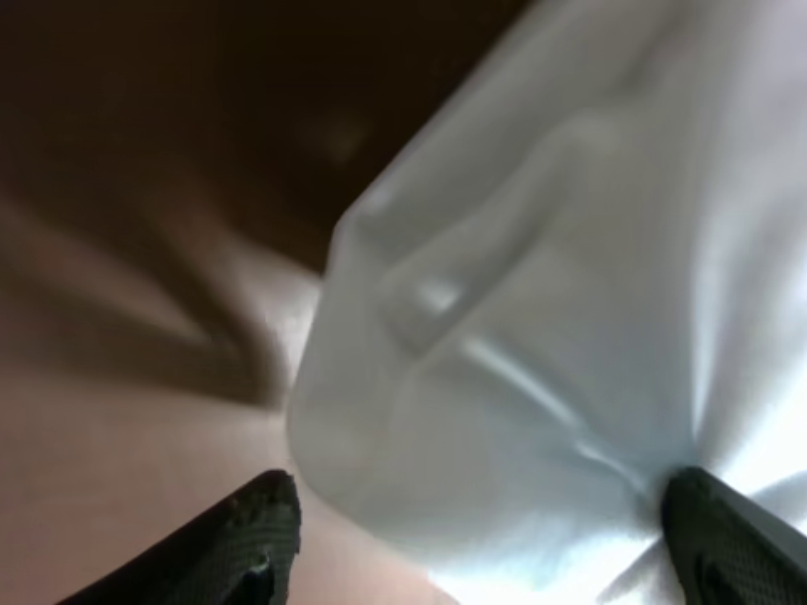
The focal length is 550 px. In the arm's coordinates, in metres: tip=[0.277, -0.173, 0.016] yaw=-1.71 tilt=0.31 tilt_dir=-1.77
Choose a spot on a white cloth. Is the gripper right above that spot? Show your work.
White cloth: pixel (673, 274)
Spot straight below the gripper: (459, 447)
Offset right in the picture ≈ 0.044 m
Offset up in the picture ≈ 0.029 m
Picture right, in the arm's axes = (cos(yaw), sin(yaw)) = (cos(-1.71), sin(-1.71)) = (-0.139, -0.990)
Picture up, in the arm's axes = (-sin(yaw), cos(yaw)) = (0.990, -0.139)
Move = offset right · picture right + offset up · picture up = 0.044 · (-0.139, -0.990) + 0.029 · (0.990, -0.139) = (0.023, -0.048) m
Target = tip + move = (0.277, -0.173) + (0.023, -0.048) = (0.300, -0.221) m
Length of the move = √(0.023² + (-0.048)²) = 0.053 m
Lined up (within 0.02 m)? 0.053 ≥ 0.02, so no
